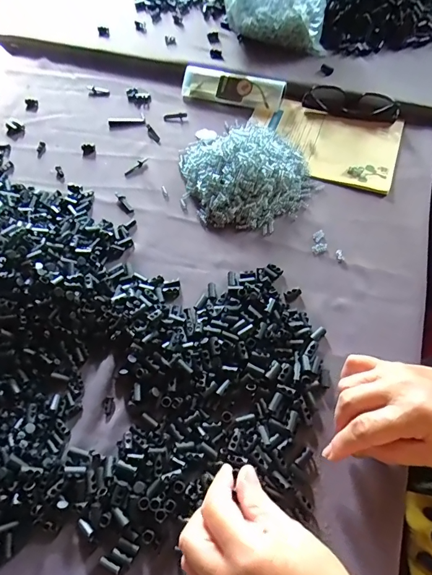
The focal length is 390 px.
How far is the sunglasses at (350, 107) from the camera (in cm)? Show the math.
Opposite edges: (303, 96), (399, 112)
True size ~ 13.7 cm
Apparent size = sqrt((399 - 303)**2 + (112 - 96)**2) = 97 px
Distance = focal length * true size / apparent size = 390 * 13.7 / 97 = 55.1 cm
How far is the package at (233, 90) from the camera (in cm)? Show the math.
Opposite edges: (183, 81), (282, 98)
True size ~ 15.0 cm
Apparent size = sqrt((282 - 183)**2 + (98 - 81)**2) = 100 px
Distance = focal length * true size / apparent size = 390 * 15.0 / 100 = 58.5 cm
